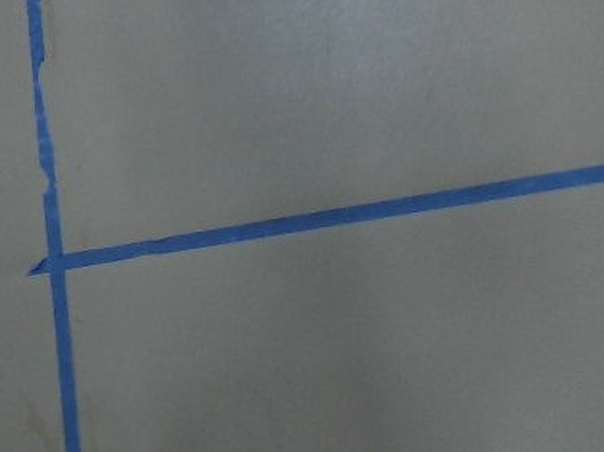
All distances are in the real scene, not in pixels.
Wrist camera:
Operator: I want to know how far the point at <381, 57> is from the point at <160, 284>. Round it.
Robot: The vector from the point at <381, 57> to the point at <160, 284> has a length of 19 cm.
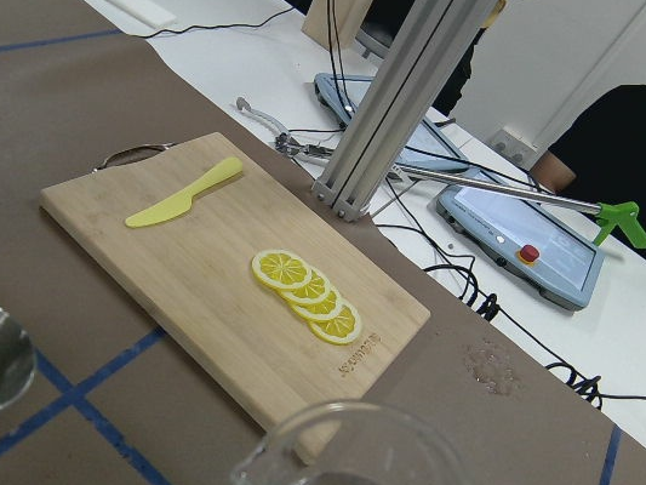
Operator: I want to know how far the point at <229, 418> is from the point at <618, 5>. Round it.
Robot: The vector from the point at <229, 418> to the point at <618, 5> has a length of 223 cm.
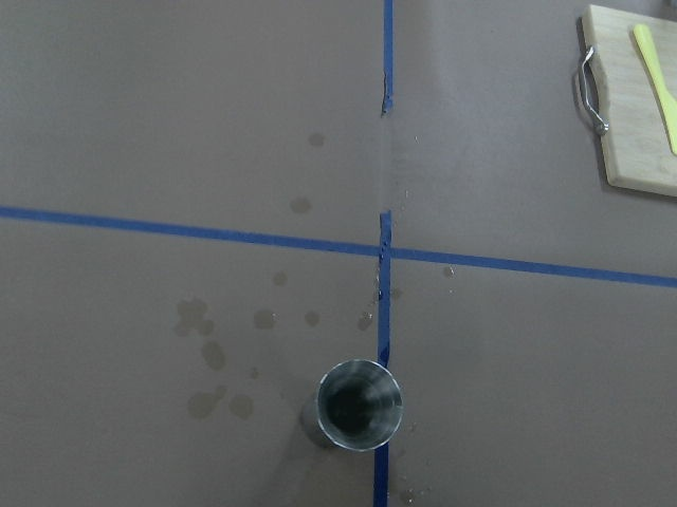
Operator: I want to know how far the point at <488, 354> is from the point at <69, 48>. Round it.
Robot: The vector from the point at <488, 354> to the point at <69, 48> has a length of 47 cm.
